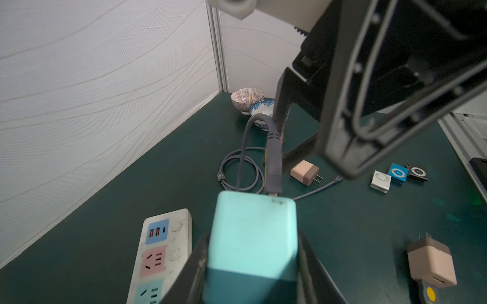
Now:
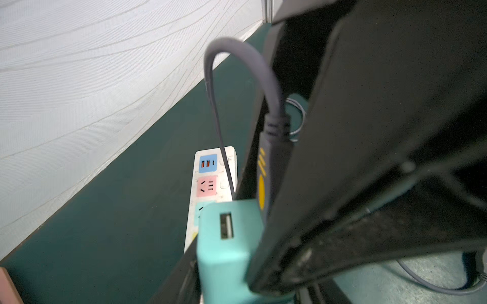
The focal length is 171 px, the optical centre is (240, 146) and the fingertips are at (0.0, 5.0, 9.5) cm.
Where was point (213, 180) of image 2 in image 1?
[161, 252]
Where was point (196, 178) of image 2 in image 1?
[142, 252]
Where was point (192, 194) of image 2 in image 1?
[134, 275]
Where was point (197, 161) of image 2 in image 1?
[145, 230]
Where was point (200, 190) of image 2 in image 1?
[145, 267]
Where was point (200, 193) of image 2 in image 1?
[144, 271]
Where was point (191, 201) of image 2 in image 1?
[131, 285]
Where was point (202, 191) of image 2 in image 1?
[148, 268]
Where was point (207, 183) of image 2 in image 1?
[155, 256]
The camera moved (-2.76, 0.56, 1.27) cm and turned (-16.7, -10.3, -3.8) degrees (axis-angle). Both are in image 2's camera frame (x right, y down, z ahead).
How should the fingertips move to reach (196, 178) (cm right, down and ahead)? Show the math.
Match in image 1: (142, 252)
Lens distortion: small, but non-square pixels can throw off triangulation
Depth by eye ≈ 30.5 cm
Right of the camera ≈ -7.8 cm
Down from the camera ≈ 5.3 cm
From the fingertips = (right, down, depth) − fingertips = (-7.8, 5.3, 30.5) − (0.0, 5.0, 9.5) = (-7.8, 0.3, 21.0) cm
If I closed now, would that point be between the fingertips? no
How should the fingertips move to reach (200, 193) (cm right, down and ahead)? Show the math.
Match in image 1: (144, 271)
Lens distortion: small
Corrected for the turn = (144, 271) rotated by (16.7, 10.3, 3.8) degrees = (186, 196)
Shift in x = 186 − 200 = -14 px
Pixels from centre = 186 − 240 = -54 px
Depth = (focal length × move right − pixels from centre × move ahead) ÷ shift = (171 × (-2.76) − (-54) × 1.27) ÷ (-14) = (-471.96 − (-68.58)) ÷ (-14) = -403.38 ÷ (-14) = 28.8 cm
Right of the camera ≈ -6.8 cm
Down from the camera ≈ 7.3 cm
From the fingertips = (right, down, depth) − fingertips = (-6.8, 7.3, 28.8) − (0.0, 5.0, 9.5) = (-6.8, 2.3, 19.3) cm
If I closed now, would that point be between the fingertips? no
